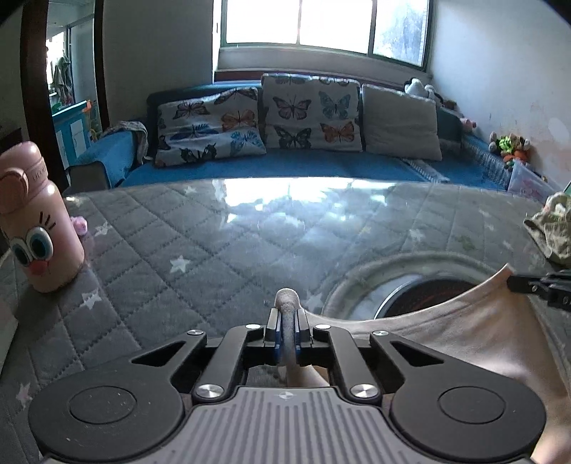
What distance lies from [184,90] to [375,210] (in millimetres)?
1552

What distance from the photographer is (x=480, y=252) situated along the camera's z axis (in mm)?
299

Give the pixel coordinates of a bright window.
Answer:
(321, 25)

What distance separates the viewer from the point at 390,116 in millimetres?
1507

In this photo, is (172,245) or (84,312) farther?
(172,245)

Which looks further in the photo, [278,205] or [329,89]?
[329,89]

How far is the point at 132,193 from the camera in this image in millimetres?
359

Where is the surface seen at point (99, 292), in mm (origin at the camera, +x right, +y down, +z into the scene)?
(-187, 41, 212)

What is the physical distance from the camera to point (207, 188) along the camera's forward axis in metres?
0.374

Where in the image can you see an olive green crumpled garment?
(552, 228)

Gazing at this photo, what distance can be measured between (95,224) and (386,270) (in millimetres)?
374

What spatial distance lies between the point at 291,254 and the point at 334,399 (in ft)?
0.717

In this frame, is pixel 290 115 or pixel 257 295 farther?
pixel 290 115

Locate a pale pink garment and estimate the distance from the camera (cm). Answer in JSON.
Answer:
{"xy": [474, 332], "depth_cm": 18.2}

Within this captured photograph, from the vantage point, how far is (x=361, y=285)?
0.247 metres

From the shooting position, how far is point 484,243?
0.315 metres

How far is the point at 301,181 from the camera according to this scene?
0.405 meters

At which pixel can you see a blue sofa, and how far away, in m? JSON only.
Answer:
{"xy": [285, 165], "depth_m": 1.272}

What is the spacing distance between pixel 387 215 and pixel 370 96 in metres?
1.511

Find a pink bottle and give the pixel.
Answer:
[36,217]

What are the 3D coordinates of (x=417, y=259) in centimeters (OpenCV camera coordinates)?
(14.7, 0.9, 28.0)

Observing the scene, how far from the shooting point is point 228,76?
1.550 meters
